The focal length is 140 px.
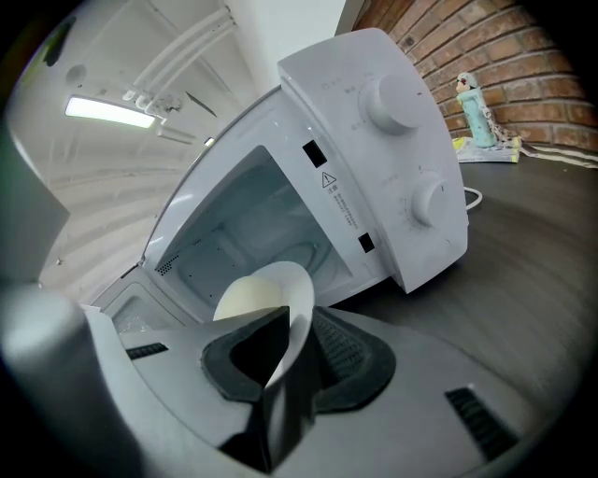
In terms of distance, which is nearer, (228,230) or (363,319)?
(363,319)

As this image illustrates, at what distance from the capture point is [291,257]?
1.083ft

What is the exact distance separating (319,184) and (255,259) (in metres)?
0.39

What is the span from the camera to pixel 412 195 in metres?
0.09

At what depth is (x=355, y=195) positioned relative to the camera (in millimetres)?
122

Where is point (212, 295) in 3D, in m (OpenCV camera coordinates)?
(-0.197, 0.130, 0.270)

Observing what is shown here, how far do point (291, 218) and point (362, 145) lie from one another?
34.3 cm

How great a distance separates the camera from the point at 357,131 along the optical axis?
0.07 metres

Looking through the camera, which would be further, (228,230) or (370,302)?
(228,230)

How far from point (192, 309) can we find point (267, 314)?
238 millimetres

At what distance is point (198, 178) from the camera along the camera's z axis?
0.396ft

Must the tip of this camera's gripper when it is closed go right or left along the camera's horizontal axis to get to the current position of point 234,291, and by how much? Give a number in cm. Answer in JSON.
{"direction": "left", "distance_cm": 6.4}

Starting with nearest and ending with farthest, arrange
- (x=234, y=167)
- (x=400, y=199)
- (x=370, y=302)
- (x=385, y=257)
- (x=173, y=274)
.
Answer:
1. (x=400, y=199)
2. (x=234, y=167)
3. (x=385, y=257)
4. (x=370, y=302)
5. (x=173, y=274)

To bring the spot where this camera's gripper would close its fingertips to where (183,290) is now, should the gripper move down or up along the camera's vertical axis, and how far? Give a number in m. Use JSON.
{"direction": "down", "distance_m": 0.050}

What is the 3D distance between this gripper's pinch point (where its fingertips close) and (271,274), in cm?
5.0

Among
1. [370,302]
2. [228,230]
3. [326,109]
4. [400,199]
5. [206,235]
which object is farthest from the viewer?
[228,230]

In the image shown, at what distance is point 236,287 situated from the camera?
138 mm

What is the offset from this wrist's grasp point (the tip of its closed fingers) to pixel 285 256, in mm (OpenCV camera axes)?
(-33, -5, 243)

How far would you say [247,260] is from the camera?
1.420 ft

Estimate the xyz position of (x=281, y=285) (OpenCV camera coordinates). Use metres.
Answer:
(-0.019, 0.048, 0.134)

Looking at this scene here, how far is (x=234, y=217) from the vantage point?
0.41 m

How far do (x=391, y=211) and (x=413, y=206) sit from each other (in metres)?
0.02

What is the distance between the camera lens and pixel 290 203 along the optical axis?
0.40 meters

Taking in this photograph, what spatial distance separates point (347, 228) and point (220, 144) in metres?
0.15

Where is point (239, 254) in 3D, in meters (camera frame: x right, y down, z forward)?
(-0.196, 0.055, 0.426)

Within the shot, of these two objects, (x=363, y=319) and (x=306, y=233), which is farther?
(x=306, y=233)

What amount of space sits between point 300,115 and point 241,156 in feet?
0.21
